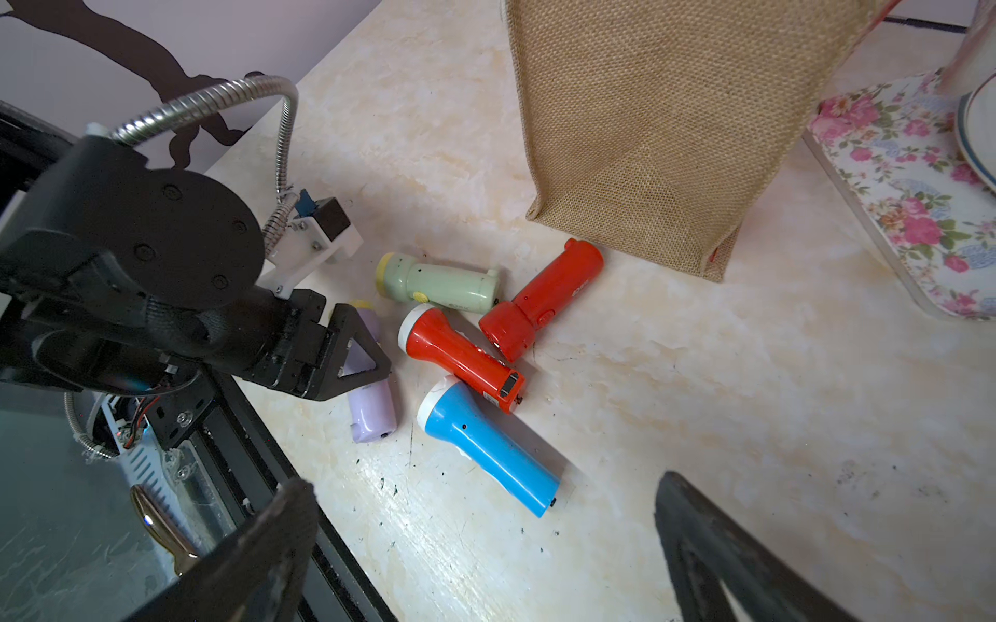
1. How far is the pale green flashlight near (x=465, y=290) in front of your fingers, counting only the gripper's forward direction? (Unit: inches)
About 9.1 inches.
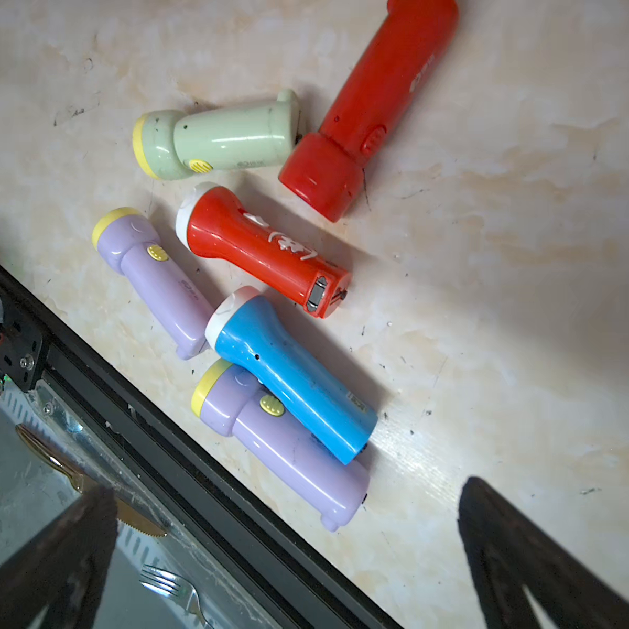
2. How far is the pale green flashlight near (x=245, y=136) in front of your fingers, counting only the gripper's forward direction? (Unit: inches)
About 7.2 inches.
